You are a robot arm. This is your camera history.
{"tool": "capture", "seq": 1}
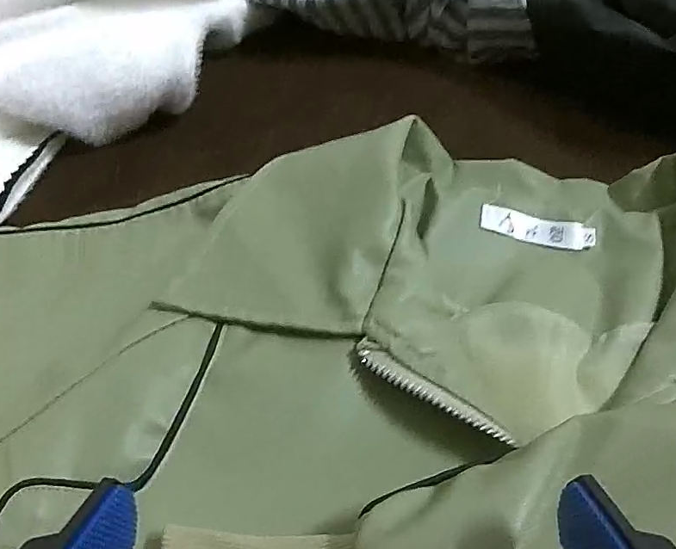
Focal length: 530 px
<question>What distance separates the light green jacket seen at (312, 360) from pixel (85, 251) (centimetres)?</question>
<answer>14.3 centimeters or so.</answer>
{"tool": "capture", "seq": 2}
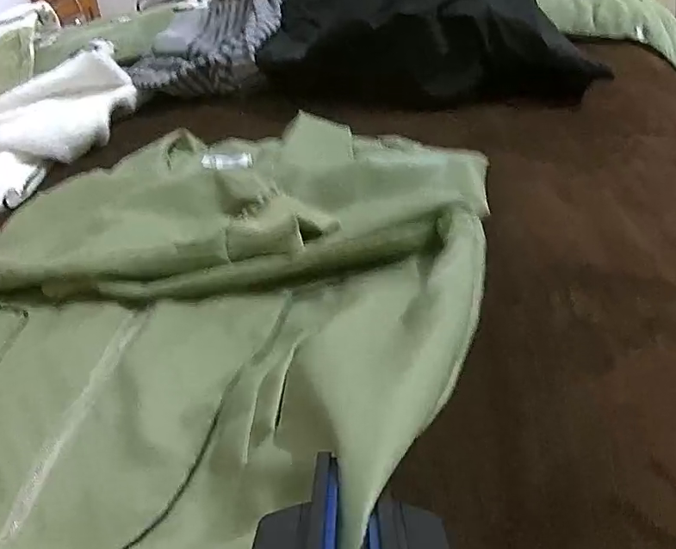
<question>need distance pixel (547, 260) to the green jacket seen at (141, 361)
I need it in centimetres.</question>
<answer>Looks like 30.8 centimeters.</answer>
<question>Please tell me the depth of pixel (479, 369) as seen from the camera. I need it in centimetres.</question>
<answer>Around 31.6 centimeters.</answer>
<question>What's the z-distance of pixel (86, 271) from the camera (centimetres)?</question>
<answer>That's 40.9 centimeters.</answer>
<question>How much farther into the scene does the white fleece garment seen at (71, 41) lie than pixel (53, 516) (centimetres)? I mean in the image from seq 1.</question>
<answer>Roughly 19.4 centimeters farther from the camera.</answer>
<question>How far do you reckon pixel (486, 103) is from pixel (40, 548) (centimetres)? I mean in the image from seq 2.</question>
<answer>70.6 centimeters or so.</answer>
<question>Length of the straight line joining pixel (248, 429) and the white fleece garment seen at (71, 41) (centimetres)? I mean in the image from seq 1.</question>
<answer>Estimated: 33.7 centimeters.</answer>
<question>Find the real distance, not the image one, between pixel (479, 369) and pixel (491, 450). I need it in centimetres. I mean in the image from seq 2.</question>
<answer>Approximately 6.0 centimeters.</answer>
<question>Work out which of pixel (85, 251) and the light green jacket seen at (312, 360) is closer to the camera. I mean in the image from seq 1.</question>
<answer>The closer one is the light green jacket seen at (312, 360).</answer>
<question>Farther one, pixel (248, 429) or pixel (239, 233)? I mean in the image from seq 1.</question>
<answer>Pixel (239, 233) sits farther back.</answer>
